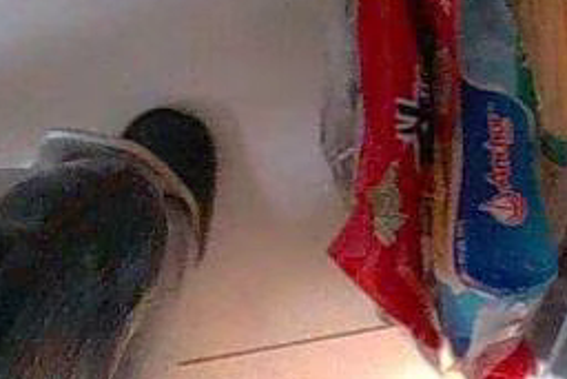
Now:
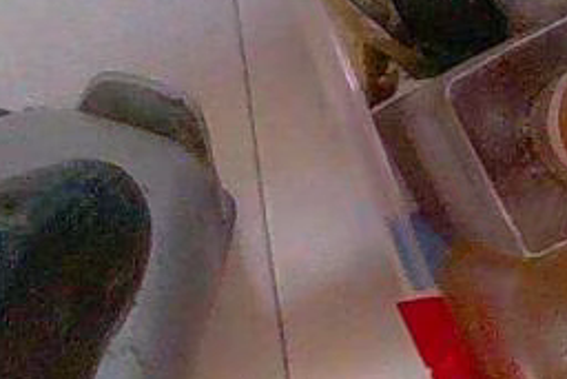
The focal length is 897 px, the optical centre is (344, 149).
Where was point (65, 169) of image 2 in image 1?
on the gripper
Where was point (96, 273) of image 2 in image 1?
on the gripper
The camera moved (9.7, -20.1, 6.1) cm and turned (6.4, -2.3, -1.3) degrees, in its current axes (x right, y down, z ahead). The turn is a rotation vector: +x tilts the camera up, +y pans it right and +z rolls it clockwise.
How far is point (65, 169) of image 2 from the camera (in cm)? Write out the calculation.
Same point in image 1: it moves with the camera, so can't triangulate
Estimated depth ~ 9.7 cm
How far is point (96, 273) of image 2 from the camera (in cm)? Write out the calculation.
Same point in image 1: it moves with the camera, so can't triangulate
Estimated depth ~ 9.3 cm
